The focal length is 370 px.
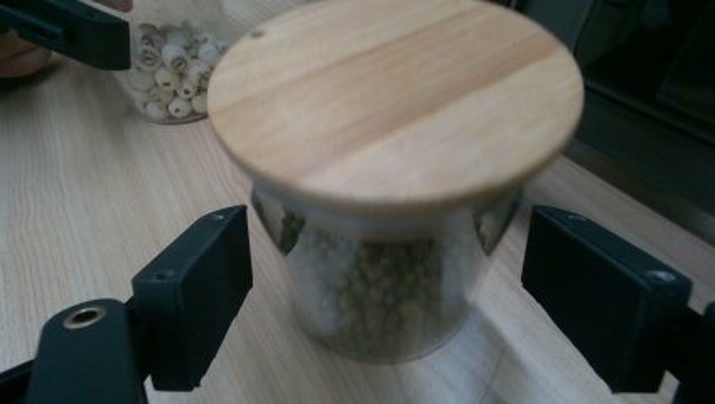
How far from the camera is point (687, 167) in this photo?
13.2cm

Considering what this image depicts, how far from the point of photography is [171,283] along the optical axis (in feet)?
0.208

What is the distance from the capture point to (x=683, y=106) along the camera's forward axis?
0.391 feet

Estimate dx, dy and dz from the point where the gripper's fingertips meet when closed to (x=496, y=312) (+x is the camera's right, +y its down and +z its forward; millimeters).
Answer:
(49, 39, 39)

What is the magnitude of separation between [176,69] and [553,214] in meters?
0.242

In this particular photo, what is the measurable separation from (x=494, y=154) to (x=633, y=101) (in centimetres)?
10.9

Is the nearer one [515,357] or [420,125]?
[420,125]

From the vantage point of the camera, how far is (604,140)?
154 millimetres

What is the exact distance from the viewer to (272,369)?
141 mm

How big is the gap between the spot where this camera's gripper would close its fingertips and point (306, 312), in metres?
0.046

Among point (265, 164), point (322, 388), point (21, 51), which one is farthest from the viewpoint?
point (21, 51)

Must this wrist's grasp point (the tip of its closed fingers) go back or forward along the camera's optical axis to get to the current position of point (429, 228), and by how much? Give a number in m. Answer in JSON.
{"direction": "back", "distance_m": 0.043}

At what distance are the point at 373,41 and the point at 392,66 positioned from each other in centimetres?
1.3

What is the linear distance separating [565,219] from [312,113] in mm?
64

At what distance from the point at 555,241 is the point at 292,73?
0.074 m

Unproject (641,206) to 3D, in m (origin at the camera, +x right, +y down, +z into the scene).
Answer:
(0.141, 0.002, 0.180)

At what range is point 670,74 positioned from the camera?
11.8 cm

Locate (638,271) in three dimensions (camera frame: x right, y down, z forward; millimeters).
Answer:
(51, 13, 66)

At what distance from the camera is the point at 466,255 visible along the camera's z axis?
0.292 ft

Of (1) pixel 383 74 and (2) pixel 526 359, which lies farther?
(2) pixel 526 359

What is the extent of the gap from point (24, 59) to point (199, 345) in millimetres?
306

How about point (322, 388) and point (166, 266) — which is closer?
point (166, 266)

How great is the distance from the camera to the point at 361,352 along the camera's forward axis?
13.1cm

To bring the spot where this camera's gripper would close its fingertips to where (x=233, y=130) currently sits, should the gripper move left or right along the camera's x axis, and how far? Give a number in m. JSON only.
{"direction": "left", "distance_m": 0.034}

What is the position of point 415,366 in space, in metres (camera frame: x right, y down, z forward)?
(0.022, 0.063, 0.139)

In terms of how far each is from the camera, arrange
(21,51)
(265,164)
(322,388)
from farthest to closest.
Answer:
(21,51), (322,388), (265,164)

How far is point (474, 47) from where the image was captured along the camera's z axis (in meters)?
0.089
